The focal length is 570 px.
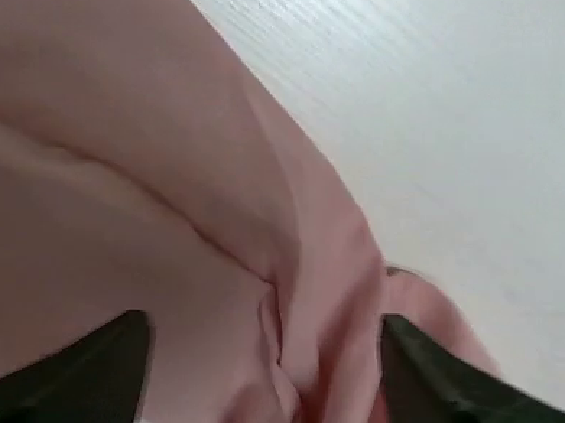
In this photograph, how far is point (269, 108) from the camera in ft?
0.666

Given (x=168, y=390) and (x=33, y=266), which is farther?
(x=168, y=390)

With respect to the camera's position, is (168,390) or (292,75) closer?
(292,75)

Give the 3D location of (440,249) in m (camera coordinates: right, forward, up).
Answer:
(0.069, 0.246, -0.016)

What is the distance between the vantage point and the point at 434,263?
0.816 ft

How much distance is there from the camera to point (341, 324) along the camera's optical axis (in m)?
0.233

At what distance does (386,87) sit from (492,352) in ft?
0.499

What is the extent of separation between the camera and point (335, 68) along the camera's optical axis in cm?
20.4

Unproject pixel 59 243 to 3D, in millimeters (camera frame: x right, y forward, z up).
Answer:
(-80, 204, -12)

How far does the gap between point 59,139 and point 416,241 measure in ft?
0.478

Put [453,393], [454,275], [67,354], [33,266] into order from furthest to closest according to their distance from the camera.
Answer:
[454,275] → [33,266] → [67,354] → [453,393]

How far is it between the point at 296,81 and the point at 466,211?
9.4 cm

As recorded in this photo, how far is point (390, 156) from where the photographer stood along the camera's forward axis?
8.78 inches

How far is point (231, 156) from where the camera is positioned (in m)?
0.204

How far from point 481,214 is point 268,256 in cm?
9.7

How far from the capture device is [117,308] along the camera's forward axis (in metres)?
0.219

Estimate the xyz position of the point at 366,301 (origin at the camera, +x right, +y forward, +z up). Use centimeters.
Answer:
(3.5, 23.3, -3.7)

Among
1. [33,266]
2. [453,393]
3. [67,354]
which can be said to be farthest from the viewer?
[33,266]

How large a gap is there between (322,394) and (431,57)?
0.145m

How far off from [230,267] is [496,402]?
0.144 meters

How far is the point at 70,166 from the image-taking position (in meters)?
0.194

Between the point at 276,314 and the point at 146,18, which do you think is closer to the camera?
the point at 146,18

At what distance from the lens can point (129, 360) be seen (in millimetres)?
131
